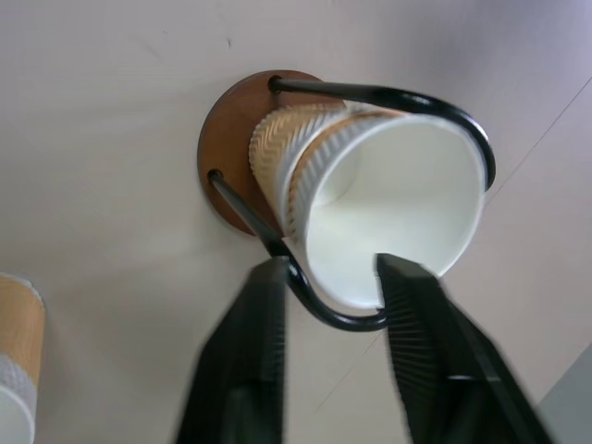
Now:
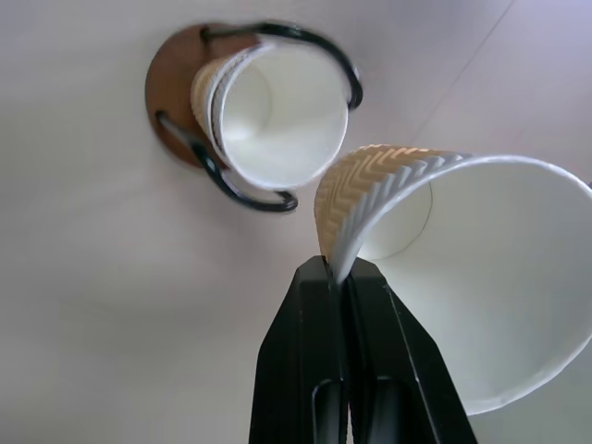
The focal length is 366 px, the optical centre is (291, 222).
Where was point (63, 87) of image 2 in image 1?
[106, 141]
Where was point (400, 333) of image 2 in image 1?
on the gripper
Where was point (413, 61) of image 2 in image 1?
[496, 119]
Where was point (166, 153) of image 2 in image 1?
[214, 215]
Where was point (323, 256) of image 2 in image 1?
on the gripper
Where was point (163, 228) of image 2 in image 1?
[202, 300]
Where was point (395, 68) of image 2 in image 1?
hidden
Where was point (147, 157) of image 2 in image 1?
[193, 220]
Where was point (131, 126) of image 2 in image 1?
[179, 185]
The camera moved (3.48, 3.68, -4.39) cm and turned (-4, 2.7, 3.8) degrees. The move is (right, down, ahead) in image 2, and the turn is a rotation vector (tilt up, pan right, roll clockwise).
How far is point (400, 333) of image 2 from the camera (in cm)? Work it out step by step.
Match in image 1: it moves with the camera, so can't triangulate
Depth ≈ 6.5 cm
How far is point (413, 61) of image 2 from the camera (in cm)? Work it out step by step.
Match in image 1: (496, 119)
Lens distortion: small
Corrected for the turn = (496, 119) rotated by (4, -2.7, -3.8) degrees = (470, 81)
Shift in x = 470 - 413 = 57 px
Pixels from centre = 470 - 291 = 179 px
Depth = (focal length · move right - pixels from centre · move ahead) / shift = (366 · 3.48 - 179 · (-4.39)) / 57 = (1273.68 - (-785.81)) / 57 = 2059.49 / 57 = 36.1 cm
